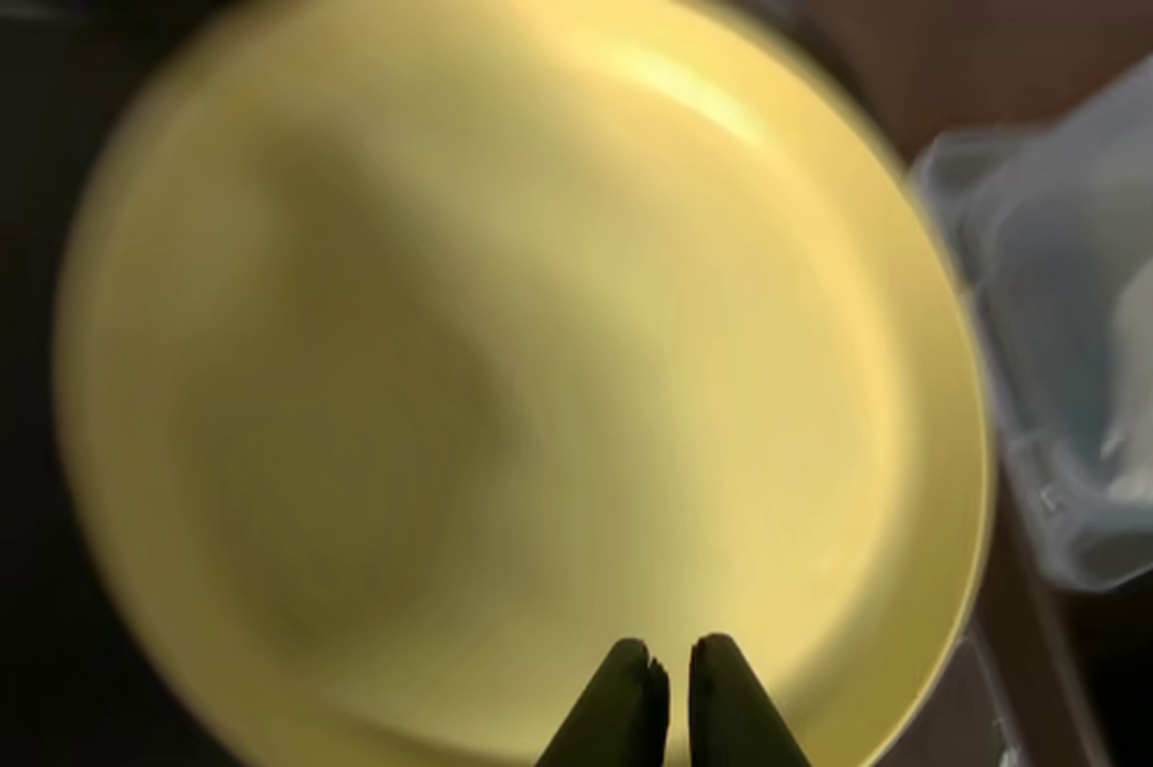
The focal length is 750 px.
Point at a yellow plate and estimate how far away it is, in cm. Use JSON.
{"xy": [517, 389], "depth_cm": 16.0}
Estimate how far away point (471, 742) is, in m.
0.14
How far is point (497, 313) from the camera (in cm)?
16.0
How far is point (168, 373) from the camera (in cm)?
12.6
